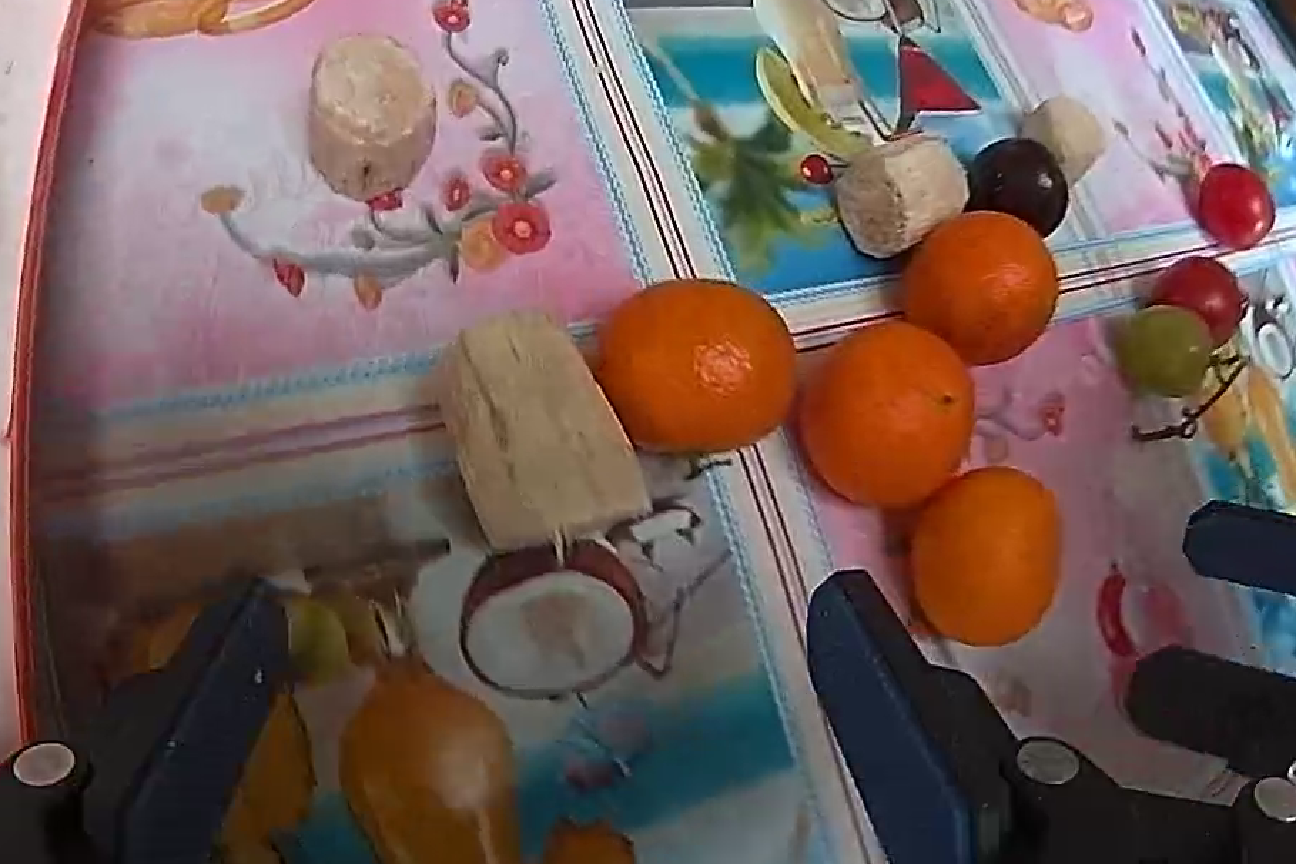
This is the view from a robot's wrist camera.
Operator: In this image, is the beige banana chunk at (545, 455) narrower than 45 millimeters? (Y/N)
Robot: Y
Operator: What length does the beige banana chunk at (545, 455) have?
Robot: 36 millimeters
Operator: Camera-to-beige banana chunk at (545, 455) range?
Robot: 131 millimeters
